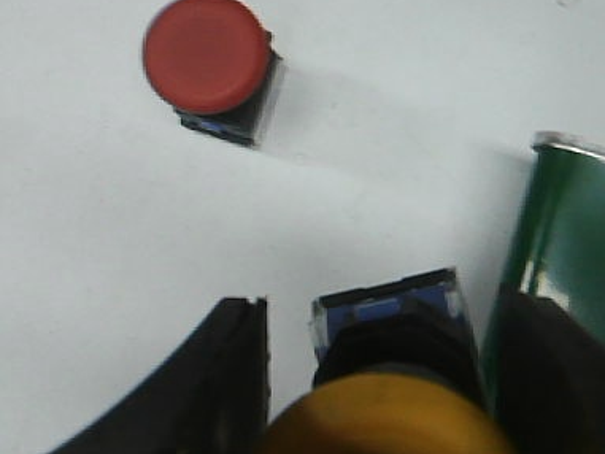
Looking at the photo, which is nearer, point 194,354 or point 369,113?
point 194,354

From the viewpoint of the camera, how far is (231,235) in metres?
0.32

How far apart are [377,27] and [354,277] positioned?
0.334 ft

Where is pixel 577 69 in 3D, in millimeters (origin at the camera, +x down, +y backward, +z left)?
(-64, -305, -112)

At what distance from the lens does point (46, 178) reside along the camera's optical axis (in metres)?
0.32

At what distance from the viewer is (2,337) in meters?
0.32

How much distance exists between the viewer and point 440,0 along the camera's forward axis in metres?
0.31

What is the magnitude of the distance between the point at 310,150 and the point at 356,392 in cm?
22.0

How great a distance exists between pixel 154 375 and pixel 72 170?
0.24 m

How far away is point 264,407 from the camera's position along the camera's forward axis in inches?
5.12

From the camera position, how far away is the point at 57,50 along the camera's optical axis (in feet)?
1.06

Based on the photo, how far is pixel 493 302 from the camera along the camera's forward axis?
0.30 meters

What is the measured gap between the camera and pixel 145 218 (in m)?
0.32

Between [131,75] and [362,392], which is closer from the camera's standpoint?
[362,392]

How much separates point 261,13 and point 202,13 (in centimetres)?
7.9

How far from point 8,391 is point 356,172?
0.16m

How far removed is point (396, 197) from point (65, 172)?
13.1 cm

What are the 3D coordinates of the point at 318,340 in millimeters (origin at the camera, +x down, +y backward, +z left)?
(21, -144, -3)

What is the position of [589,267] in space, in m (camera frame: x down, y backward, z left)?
(0.013, -0.235, -0.089)

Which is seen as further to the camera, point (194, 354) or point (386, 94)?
point (386, 94)

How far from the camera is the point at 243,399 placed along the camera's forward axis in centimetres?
11.4
